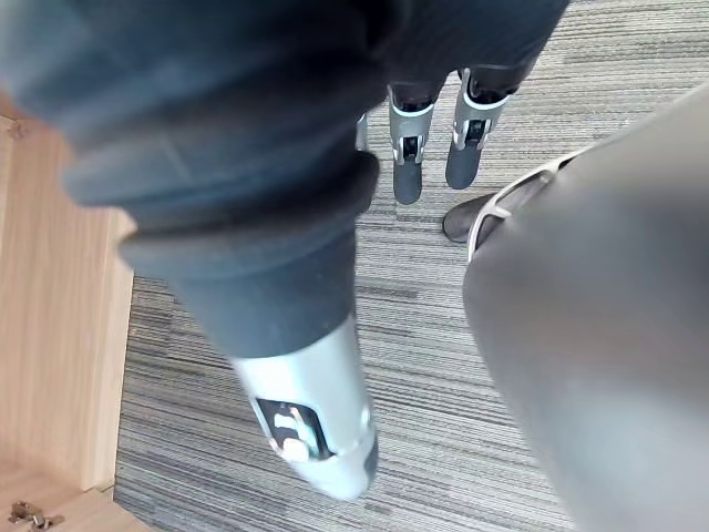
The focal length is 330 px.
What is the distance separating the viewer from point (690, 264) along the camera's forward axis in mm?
85

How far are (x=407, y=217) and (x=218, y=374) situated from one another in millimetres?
503

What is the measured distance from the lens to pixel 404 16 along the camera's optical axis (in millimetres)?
61

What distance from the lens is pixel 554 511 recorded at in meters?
0.53

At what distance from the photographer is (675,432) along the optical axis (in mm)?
81

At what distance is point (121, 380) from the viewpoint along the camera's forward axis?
782mm

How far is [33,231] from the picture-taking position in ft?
2.61

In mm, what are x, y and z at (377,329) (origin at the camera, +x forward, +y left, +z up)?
(612, -57, -95)

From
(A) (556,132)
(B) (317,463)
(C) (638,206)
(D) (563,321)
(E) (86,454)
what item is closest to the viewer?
(B) (317,463)

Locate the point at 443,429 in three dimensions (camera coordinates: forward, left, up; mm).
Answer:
(576, -168, -260)

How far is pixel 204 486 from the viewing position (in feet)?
2.35

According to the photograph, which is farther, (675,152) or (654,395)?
(675,152)

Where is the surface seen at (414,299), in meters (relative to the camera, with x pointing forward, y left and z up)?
(0.593, -0.122, -0.039)

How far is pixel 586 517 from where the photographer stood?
0.346 feet

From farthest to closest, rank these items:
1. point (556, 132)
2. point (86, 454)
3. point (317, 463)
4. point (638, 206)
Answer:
point (86, 454), point (556, 132), point (638, 206), point (317, 463)

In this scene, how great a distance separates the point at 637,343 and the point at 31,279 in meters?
1.09

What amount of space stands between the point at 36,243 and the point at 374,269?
81.4cm

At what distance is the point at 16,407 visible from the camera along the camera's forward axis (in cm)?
79.7

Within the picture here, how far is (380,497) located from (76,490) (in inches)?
25.86

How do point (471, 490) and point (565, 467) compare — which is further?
point (471, 490)

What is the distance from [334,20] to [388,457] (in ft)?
2.19

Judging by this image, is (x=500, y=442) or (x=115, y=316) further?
(x=115, y=316)

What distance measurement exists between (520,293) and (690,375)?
0.07m
